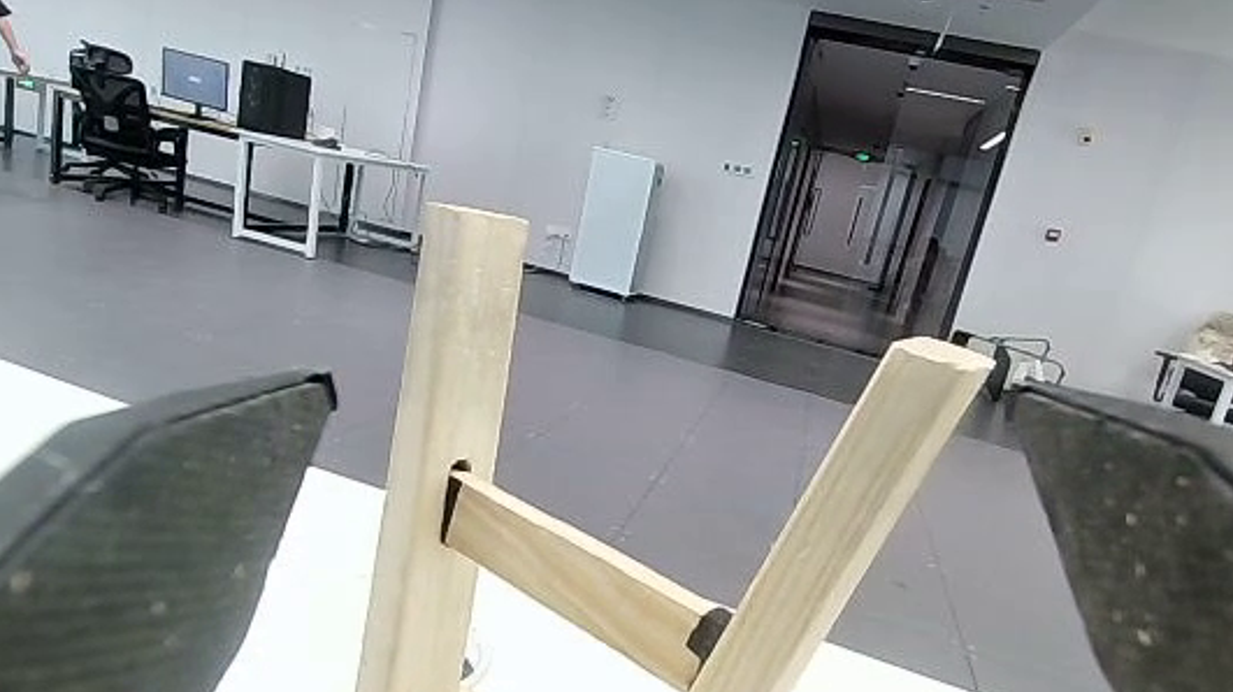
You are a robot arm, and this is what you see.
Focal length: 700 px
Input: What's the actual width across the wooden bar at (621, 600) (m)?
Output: 0.027 m
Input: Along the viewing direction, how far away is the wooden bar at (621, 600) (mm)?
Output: 216 mm
